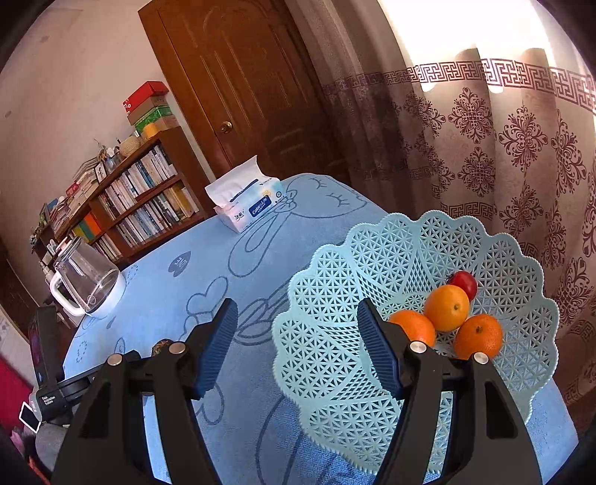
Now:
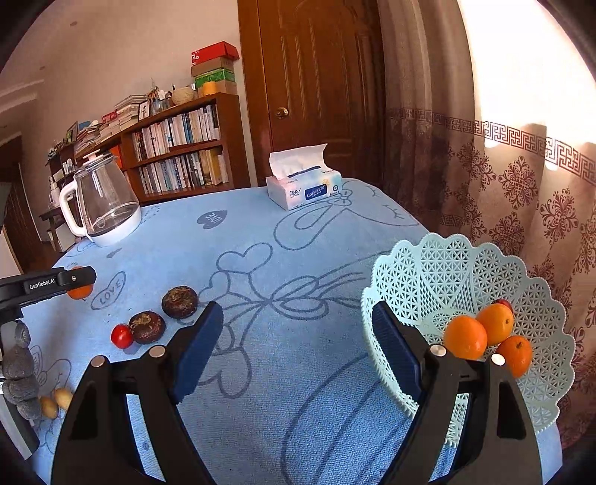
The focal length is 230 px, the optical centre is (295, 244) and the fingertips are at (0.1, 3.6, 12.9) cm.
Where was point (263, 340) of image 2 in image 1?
[228, 370]
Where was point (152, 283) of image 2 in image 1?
[144, 343]
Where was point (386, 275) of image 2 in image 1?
[310, 288]
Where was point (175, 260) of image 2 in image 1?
[156, 316]
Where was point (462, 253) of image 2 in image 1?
[402, 232]
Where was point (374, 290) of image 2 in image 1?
[295, 309]
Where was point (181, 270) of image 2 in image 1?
[162, 324]
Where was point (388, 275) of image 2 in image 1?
[313, 287]
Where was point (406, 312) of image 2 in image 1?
[347, 315]
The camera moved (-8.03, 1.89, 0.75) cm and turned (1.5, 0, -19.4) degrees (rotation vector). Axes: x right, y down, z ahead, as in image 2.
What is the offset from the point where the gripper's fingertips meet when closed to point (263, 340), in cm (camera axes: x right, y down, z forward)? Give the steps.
In image 1: (228, 370)
Lens distortion: too large to triangulate
Estimated depth ≈ 19.3 cm
Right of the camera ≈ -2.9 cm
Down from the camera ≈ 8.6 cm
From the fingertips = (right, down, depth) − fingertips = (-2.9, 8.6, 19.3) − (0.1, 3.6, 12.9) = (-3.0, 5.0, 6.4) cm
Between the fingers? no
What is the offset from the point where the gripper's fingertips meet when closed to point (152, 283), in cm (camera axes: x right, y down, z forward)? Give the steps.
In image 1: (144, 343)
Lens distortion: too large to triangulate
Estimated depth ≈ 26.9 cm
Right of the camera ≈ -19.8 cm
Down from the camera ≈ 5.4 cm
From the fingertips = (right, down, depth) − fingertips = (-19.8, 5.4, 26.9) − (0.1, 3.6, 12.9) = (-19.9, 1.8, 14.0) cm
Between the fingers? no
